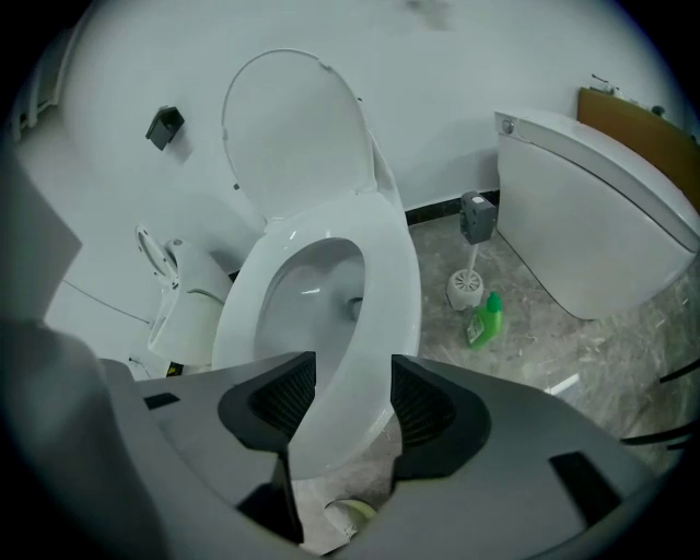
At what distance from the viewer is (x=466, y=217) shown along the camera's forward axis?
0.298m

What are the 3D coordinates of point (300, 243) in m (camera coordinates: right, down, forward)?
(-0.108, -0.069, 0.344)

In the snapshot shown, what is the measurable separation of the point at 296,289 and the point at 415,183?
672 mm

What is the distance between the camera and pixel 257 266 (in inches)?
13.07

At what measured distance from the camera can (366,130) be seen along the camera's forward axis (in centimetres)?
28.1

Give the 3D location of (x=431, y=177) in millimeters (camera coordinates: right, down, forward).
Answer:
(359, -435, 632)

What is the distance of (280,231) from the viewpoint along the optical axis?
14.58 inches

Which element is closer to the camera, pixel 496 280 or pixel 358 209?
pixel 358 209

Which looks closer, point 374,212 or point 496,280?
point 374,212

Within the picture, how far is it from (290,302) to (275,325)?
6.6 centimetres

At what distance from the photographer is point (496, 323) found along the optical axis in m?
0.270

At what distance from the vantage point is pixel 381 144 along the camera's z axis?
1.804 feet

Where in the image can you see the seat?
[388,294]

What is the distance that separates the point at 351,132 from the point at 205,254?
3.337ft

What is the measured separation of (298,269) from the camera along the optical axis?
0.378m

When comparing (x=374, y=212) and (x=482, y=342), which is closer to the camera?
(x=374, y=212)

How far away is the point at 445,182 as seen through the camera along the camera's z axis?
2.089 feet

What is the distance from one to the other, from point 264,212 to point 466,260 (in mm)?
732
